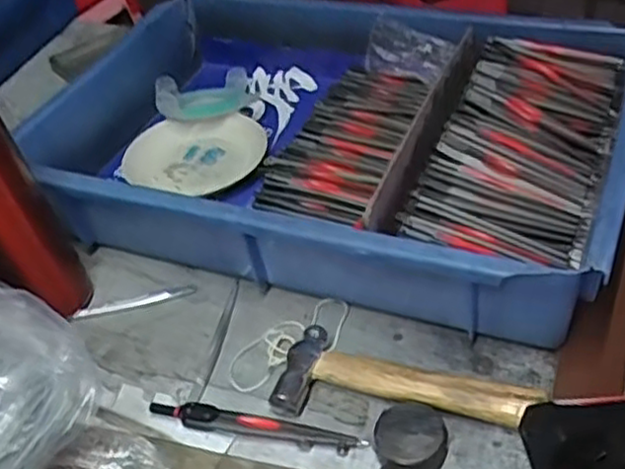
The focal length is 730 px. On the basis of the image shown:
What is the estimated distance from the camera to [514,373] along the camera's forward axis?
1.447 feet

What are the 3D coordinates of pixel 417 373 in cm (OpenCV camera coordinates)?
(6.2, 8.2, 42.8)

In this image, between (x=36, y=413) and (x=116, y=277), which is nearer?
(x=36, y=413)

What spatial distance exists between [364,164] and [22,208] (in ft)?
0.83

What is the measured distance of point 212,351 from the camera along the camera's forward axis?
484 mm

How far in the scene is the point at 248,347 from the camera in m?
0.48

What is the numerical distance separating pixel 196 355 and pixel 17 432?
158 millimetres

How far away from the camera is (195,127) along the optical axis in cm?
65.5

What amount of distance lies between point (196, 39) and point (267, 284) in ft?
1.10

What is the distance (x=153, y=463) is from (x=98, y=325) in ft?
0.45

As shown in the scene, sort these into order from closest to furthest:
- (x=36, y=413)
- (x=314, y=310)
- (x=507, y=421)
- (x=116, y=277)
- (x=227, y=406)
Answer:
(x=36, y=413)
(x=507, y=421)
(x=227, y=406)
(x=314, y=310)
(x=116, y=277)

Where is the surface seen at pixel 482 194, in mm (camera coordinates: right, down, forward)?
(113, -27, 483)

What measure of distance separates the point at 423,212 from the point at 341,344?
10.1 cm

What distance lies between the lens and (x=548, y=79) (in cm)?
56.4

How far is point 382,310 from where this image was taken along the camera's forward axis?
48.3 centimetres

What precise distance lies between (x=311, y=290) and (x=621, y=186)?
0.21 meters

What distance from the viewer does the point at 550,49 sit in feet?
1.94

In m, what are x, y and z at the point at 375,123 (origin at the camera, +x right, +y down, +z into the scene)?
(0.053, -0.092, 0.606)

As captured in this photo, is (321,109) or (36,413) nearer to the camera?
(36,413)

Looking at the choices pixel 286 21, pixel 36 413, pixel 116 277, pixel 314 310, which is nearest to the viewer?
pixel 36 413

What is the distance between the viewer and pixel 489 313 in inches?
17.00

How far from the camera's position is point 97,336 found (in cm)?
49.9

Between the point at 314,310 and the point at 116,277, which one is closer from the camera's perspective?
the point at 314,310
